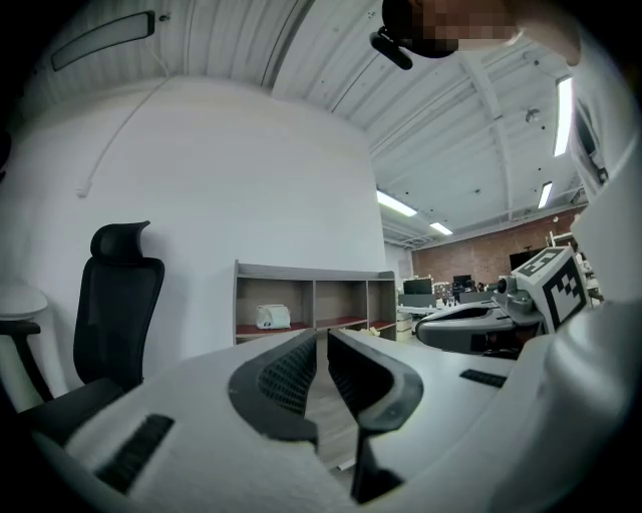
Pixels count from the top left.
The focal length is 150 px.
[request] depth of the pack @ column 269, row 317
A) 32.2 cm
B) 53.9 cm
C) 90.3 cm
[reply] B)
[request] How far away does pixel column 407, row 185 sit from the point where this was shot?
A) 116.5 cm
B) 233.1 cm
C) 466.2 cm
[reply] B)
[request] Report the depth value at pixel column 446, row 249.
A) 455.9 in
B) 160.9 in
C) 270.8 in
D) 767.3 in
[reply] B)
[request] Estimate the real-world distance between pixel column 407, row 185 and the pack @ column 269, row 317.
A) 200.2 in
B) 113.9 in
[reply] B)
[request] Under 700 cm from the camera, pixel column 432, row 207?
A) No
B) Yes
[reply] B)
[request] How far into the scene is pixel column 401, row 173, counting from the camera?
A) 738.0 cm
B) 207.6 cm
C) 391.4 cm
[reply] B)
